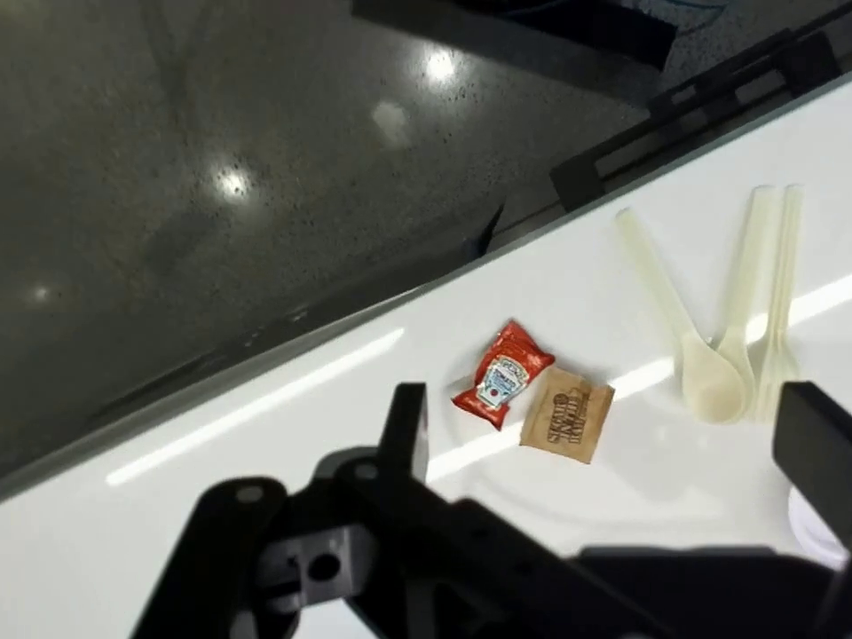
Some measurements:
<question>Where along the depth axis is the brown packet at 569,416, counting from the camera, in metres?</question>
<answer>0.42 m</answer>
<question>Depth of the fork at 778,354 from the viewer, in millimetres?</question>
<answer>400 mm</answer>
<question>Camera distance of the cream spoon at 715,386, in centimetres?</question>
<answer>41 cm</answer>
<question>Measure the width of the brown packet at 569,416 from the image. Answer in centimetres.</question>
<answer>5 cm</answer>
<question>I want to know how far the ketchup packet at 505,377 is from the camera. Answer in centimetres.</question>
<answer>42 cm</answer>
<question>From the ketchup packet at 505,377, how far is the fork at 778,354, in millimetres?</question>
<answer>169 mm</answer>
